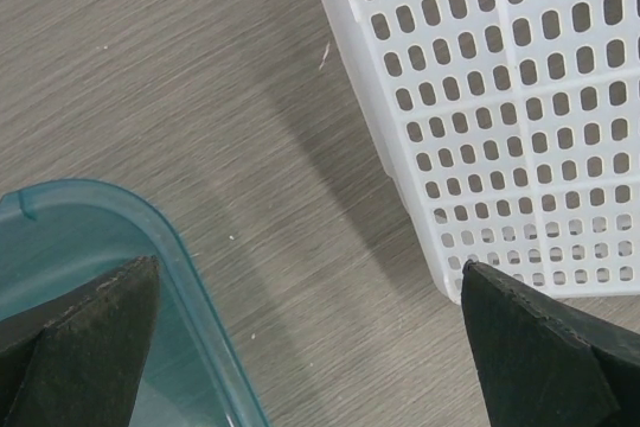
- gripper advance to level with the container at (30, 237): 12.6 centimeters
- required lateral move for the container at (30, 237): left
